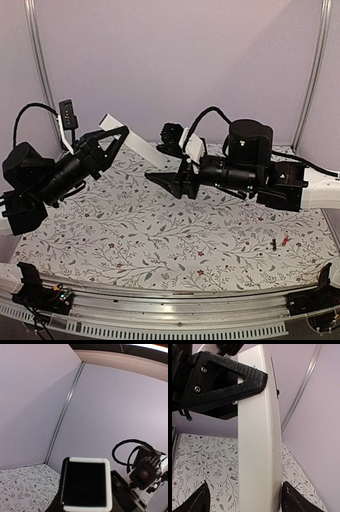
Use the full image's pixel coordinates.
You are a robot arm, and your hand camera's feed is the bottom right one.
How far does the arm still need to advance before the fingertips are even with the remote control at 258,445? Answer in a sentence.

The remote control at 258,445 lies ahead of the gripper tips, along the gripper axis, by 0.007 meters.

